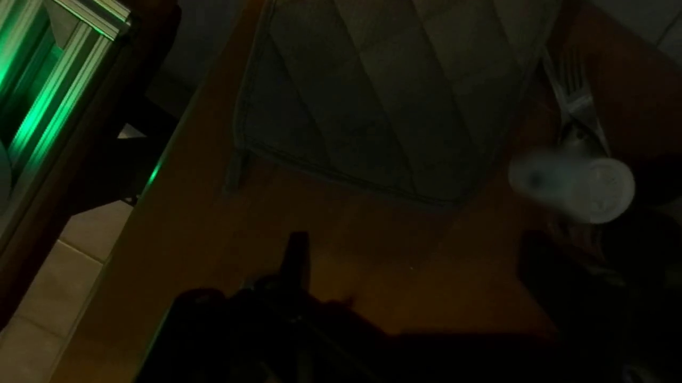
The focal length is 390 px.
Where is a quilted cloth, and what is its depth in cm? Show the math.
Position in the image: (387, 78)
Endpoints: (244, 78), (517, 104)
Span in pixels = sqrt((517 - 244)^2 + (104 - 78)^2) = 274 px
Real span ≈ 21.8 cm
Depth = focal length * real span / span in pixels = 390 * 21.8 / 274 = 31.0 cm
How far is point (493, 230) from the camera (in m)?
0.34
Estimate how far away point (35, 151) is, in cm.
41.3
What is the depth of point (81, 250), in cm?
132.8
